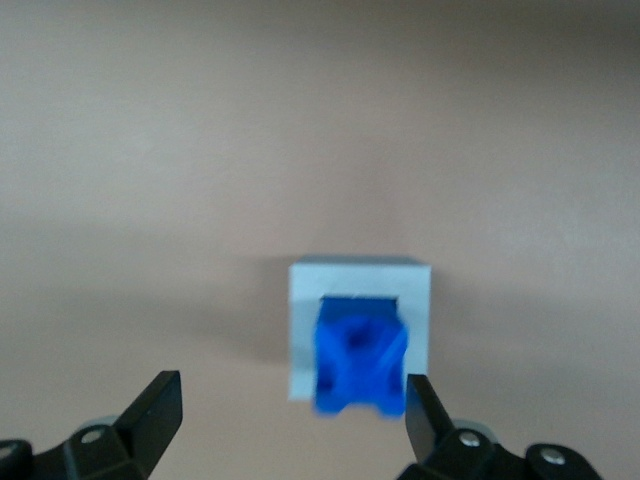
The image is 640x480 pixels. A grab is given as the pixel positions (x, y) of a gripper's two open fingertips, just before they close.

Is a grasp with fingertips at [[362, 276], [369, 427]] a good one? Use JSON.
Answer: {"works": true}

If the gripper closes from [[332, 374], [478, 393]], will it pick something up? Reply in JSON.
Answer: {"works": false, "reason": "finger_hits_object"}

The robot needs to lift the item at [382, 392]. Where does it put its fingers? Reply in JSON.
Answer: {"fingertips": [[283, 350], [430, 363]]}

